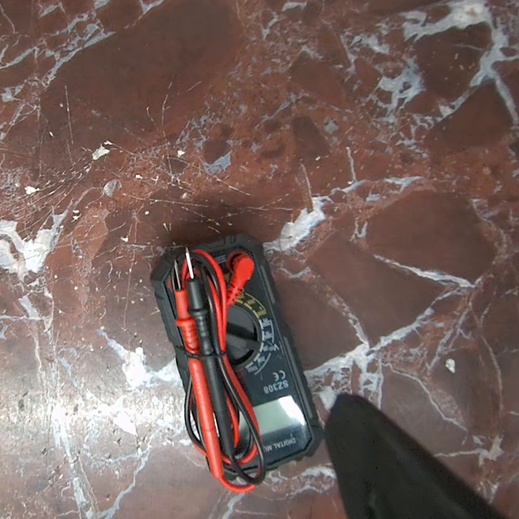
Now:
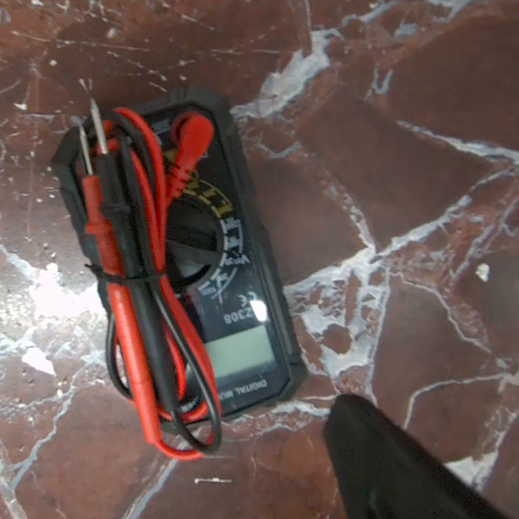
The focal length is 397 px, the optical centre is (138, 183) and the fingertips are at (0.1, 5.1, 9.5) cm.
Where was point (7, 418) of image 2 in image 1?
[98, 470]
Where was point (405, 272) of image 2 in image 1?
[393, 363]
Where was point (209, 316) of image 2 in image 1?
[253, 387]
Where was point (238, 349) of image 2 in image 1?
[274, 412]
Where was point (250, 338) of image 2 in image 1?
[283, 404]
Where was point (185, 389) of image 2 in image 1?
[238, 441]
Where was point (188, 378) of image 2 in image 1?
[241, 432]
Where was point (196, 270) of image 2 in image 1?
[243, 354]
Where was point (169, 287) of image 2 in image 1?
[228, 363]
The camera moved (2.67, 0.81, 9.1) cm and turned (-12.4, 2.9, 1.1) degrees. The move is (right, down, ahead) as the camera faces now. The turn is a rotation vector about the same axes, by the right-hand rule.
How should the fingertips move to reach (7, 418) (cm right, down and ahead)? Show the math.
Match in image 1: (98, 470)
Lens distortion: small
Corrected for the turn = (98, 470) rotated by (12.4, -2.9, -1.1) degrees = (88, 357)
Parallax in x = 88 - 7 = 81 px
Pixels from centre = 88 - 138 = -50 px
Depth = (focal length · move right - pixels from centre · move ahead) / parallax = (397 · 2.67 - (-50) · 9.1) / 81 = (1059.99 - (-455)) / 81 = 1514.99 / 81 = 18.7 cm
Right of the camera ≈ -6.2 cm
Down from the camera ≈ 10.3 cm
From the fingertips = (right, down, depth) - fingertips = (-6.2, 10.3, 18.7) - (0.1, 5.1, 9.5) = (-6.3, 5.2, 9.2) cm
Between the fingers? no
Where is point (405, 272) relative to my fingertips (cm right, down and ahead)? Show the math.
Match in image 1: (393, 363)
Lens distortion: small
Corrected for the turn = (393, 363) rotated by (12.4, -2.9, -1.1) degrees = (352, 260)
Parallax in x = 352 - 405 = -53 px
Pixels from centre = 352 - 138 = 214 px
Depth = (focal length · move right - pixels from centre · move ahead) / parallax = (397 · 2.67 - 214 · 9.1) / (-53) = (1059.99 - 1947.4) / (-53) = -887.41 / (-53) = 16.7 cm
Right of the camera ≈ 11.2 cm
Down from the camera ≈ 3.5 cm
From the fingertips = (right, down, depth) - fingertips = (11.2, 3.5, 16.7) - (0.1, 5.1, 9.5) = (11.1, -1.6, 7.2) cm
Between the fingers? no
